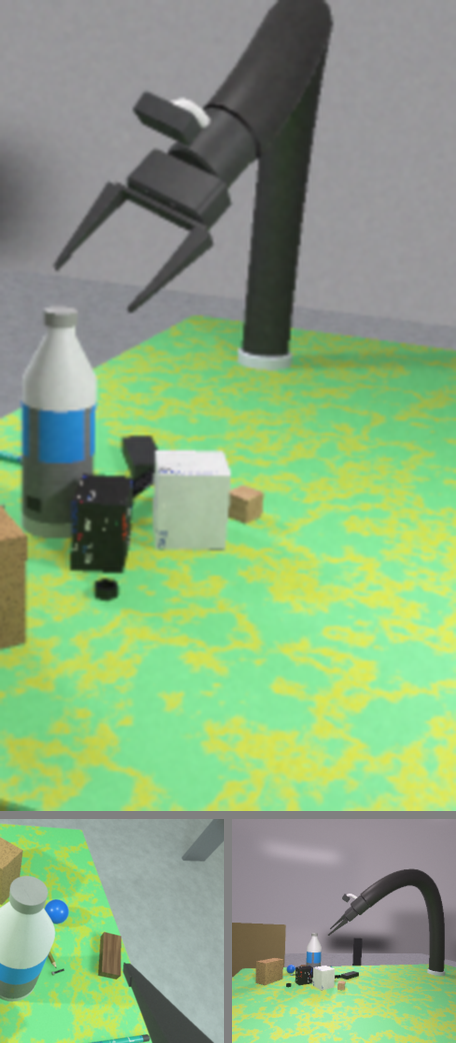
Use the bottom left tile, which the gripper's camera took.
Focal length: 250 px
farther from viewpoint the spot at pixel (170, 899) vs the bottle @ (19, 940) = The spot at pixel (170, 899)
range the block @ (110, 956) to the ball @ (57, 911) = 0.117 m
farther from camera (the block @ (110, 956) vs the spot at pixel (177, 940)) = The spot at pixel (177, 940)
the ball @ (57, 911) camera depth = 0.401 m
